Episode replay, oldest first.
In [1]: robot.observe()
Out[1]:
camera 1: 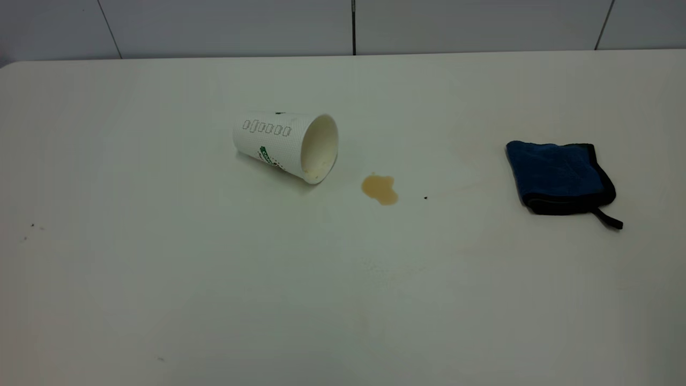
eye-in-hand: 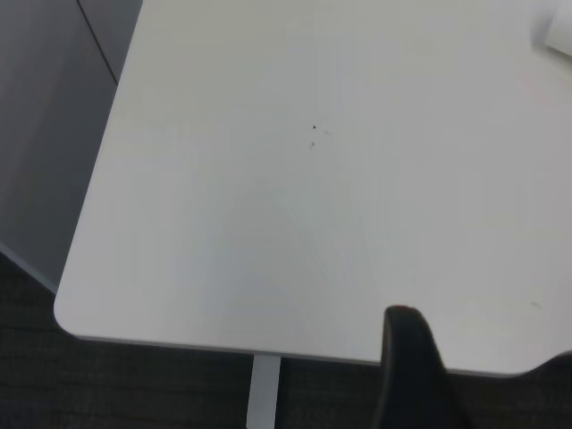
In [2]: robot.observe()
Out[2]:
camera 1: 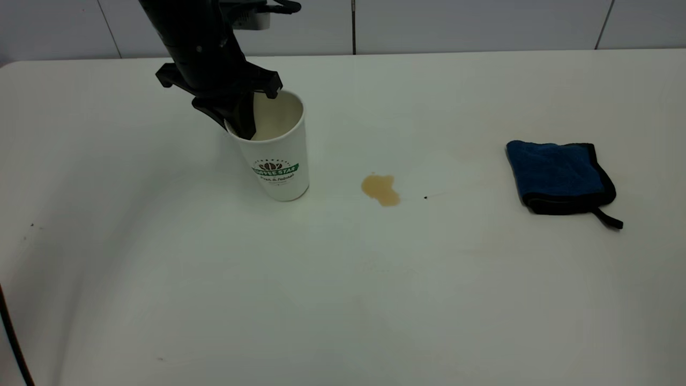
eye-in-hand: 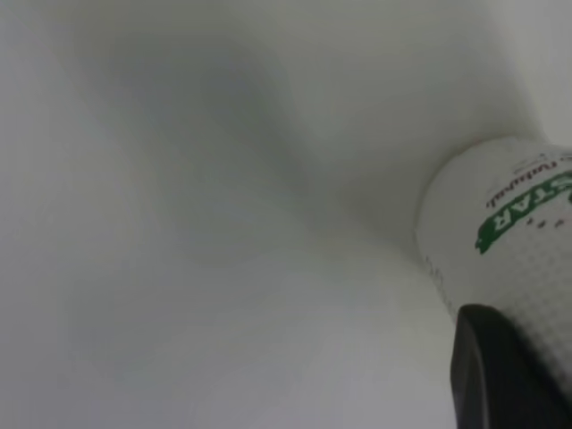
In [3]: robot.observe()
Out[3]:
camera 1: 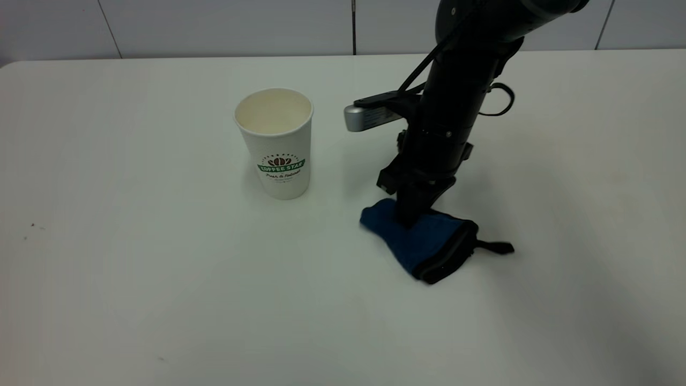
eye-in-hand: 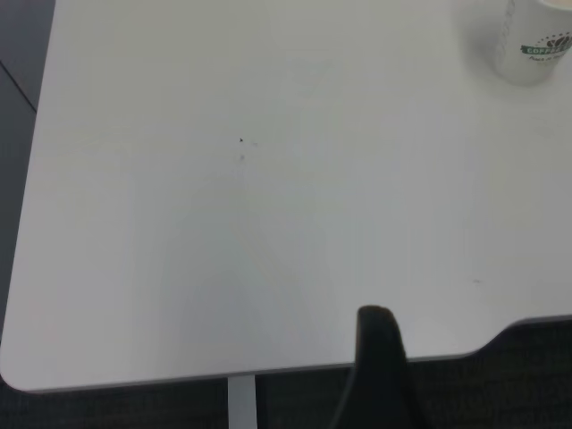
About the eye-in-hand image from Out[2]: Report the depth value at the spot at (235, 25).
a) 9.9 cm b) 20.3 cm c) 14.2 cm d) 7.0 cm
b) 20.3 cm
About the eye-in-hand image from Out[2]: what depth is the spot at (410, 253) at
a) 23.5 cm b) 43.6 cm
a) 23.5 cm
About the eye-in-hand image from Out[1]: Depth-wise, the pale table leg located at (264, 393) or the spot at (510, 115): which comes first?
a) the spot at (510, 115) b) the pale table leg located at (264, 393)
a) the spot at (510, 115)
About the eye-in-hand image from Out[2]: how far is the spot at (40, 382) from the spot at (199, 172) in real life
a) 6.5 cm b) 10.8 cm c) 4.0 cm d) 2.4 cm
b) 10.8 cm
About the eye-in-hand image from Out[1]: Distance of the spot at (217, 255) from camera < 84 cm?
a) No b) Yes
b) Yes
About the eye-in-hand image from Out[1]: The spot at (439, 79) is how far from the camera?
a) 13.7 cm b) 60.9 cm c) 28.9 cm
b) 60.9 cm
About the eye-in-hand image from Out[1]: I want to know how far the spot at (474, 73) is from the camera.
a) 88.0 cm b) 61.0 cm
b) 61.0 cm
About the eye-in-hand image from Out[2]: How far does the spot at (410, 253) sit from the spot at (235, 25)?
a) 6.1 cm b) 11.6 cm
b) 11.6 cm
